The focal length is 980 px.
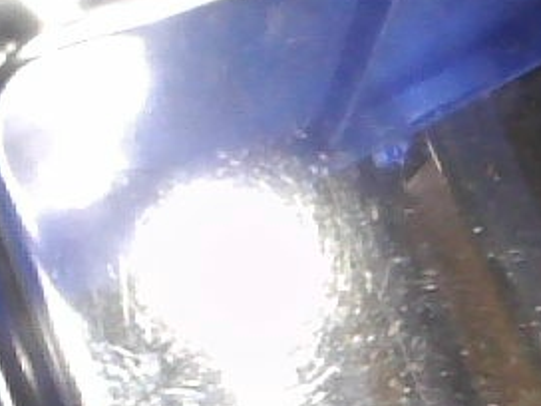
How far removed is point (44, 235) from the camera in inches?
7.22

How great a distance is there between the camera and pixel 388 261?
7.83 inches

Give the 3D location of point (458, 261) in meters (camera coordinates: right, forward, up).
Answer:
(0.038, 0.203, -0.012)

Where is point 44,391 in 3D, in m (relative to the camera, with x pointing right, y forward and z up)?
(-0.040, 0.171, -0.033)

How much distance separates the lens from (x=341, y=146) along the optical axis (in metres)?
0.204

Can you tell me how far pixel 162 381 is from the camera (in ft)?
0.595

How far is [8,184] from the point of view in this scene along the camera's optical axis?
183mm

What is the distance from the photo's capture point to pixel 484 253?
0.206 metres

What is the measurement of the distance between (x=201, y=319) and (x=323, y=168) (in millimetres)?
41

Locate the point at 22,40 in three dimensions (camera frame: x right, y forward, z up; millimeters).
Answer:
(-45, 178, 29)

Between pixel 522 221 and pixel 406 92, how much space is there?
0.036 metres

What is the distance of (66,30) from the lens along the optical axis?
0.594 ft

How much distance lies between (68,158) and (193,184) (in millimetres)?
25

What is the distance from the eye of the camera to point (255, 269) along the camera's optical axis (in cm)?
19.1

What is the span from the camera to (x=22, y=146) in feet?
0.604

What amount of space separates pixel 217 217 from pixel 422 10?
0.193 ft

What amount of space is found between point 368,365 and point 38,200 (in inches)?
2.80

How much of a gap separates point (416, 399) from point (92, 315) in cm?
6.5
